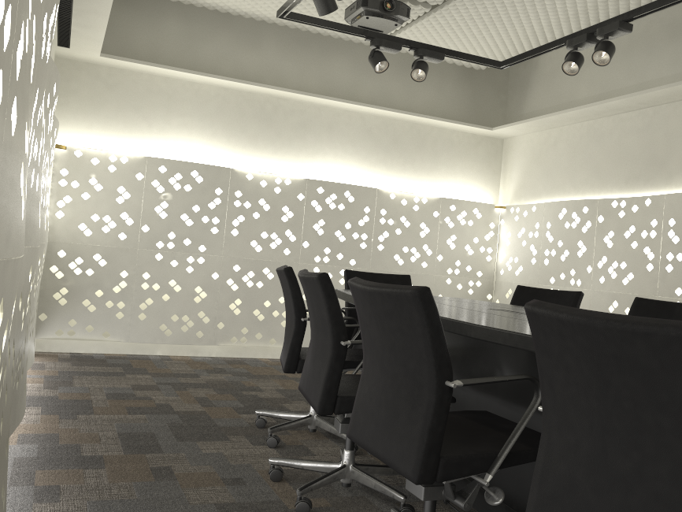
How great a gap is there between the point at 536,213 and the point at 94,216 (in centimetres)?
336

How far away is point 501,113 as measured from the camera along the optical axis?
6.18 metres

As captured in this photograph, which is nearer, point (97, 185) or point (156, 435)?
point (156, 435)

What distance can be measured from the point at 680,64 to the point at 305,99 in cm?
264

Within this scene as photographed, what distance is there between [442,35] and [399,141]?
1.05m

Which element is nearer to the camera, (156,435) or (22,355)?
(22,355)

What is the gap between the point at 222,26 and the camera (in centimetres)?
523

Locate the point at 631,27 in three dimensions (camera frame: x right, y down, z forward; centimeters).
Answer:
(140, -110, 330)

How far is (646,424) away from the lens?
1.08m

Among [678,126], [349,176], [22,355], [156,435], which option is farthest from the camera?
[349,176]

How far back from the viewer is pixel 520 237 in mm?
5747

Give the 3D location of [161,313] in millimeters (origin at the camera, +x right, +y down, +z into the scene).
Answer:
(-1270, 402, 4977)

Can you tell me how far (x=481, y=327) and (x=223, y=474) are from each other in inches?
46.3

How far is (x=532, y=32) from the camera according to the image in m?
4.77

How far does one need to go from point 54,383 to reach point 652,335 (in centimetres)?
349

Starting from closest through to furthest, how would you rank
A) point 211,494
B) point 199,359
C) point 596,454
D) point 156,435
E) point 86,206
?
1. point 596,454
2. point 211,494
3. point 156,435
4. point 86,206
5. point 199,359

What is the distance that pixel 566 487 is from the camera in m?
1.24

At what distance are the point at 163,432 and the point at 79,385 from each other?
3.45 ft

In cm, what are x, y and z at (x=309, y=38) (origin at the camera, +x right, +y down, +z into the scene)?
(-25, -172, 549)

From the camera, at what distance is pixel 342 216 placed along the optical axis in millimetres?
5475

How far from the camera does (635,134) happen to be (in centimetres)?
474

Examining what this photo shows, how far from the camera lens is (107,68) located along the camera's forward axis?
494 centimetres

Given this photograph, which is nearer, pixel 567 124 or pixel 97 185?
pixel 97 185
